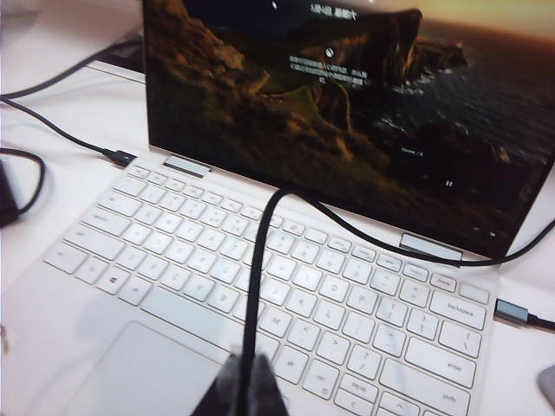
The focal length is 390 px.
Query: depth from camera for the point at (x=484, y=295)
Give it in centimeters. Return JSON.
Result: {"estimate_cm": 25.2}
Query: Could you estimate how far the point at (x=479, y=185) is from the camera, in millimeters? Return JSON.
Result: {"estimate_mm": 250}
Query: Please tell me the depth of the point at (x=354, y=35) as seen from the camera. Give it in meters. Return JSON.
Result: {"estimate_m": 0.242}
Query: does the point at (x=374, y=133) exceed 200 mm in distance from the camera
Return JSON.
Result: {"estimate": true}
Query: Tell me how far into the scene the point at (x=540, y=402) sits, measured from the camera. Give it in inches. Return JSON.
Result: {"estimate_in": 8.6}
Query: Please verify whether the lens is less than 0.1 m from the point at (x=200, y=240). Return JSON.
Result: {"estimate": false}
